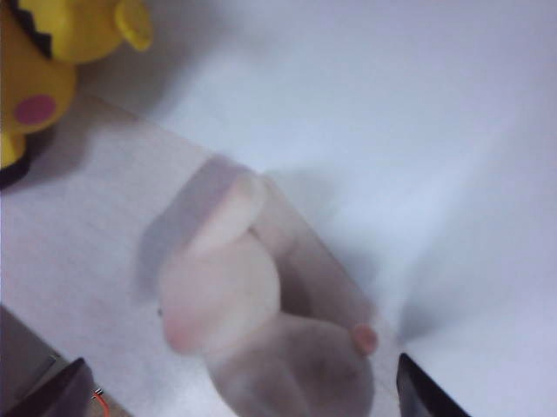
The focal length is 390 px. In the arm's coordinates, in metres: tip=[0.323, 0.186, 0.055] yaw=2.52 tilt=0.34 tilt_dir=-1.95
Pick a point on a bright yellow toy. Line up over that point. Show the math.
Bright yellow toy: at (53, 35)
Where the gripper would land: (246, 361)
Gap right in the image ≈ -0.035 m
Gap up in the image ≈ 0.072 m
Image right, in the arm's axes = (cos(yaw), sin(yaw)) = (cos(2.52), sin(2.52)) = (-0.813, 0.582)
Image up, in the arm's axes = (-sin(yaw), cos(yaw)) = (-0.582, -0.813)
Move = gap right * image right + gap up * image up = -0.035 * (-0.813, 0.582) + 0.072 * (-0.582, -0.813) = (-0.013, -0.079) m
Target = tip + move = (0.323, 0.186) + (-0.013, -0.079) = (0.310, 0.107) m
Distance to move = sqrt((-0.013)^2 + (-0.079)^2) = 0.080 m
Already lined up (within 0.02 m)? 0.080 >= 0.02, so no
